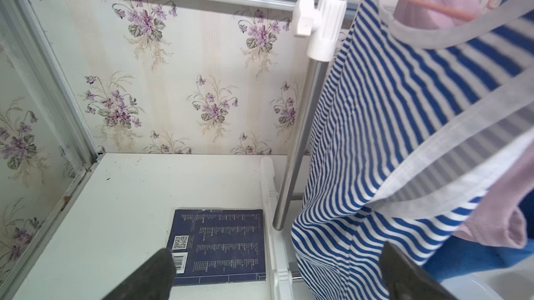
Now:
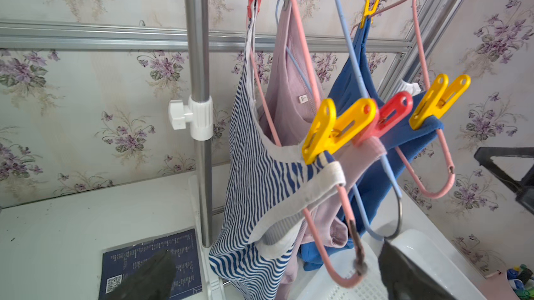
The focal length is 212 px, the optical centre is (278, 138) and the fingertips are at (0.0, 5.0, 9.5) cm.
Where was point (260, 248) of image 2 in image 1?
[391, 209]
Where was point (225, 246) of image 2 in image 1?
[322, 211]
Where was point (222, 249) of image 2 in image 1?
[314, 215]
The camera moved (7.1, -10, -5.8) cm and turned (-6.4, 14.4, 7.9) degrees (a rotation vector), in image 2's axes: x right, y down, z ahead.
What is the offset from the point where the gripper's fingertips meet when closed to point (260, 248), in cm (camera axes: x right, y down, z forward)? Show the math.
Same point in image 1: (391, 209)
Lens distortion: small
With the camera's turn undone = (391, 209) rotated by (6.4, -14.4, -7.9) degrees = (334, 167)
Disparity in y = 167 - 248 = -81 px
Pixels from centre = 167 - 138 = 29 px
Depth = (focal length * move down - pixels from centre * move ahead) / disparity = (212 * (-10) - 29 * (-5.8)) / (-81) = (-2120 - (-168.2)) / (-81) = -1951.8 / (-81) = 24.1 cm
Right of the camera: about -2.0 cm
Down from the camera: about 11.8 cm
From the fingertips = (right, down, depth) - fingertips = (-2.0, 11.8, 24.1) - (0.0, 5.0, 9.5) = (-2.0, 6.8, 14.6) cm
Would closing now pinch that exact spot? no
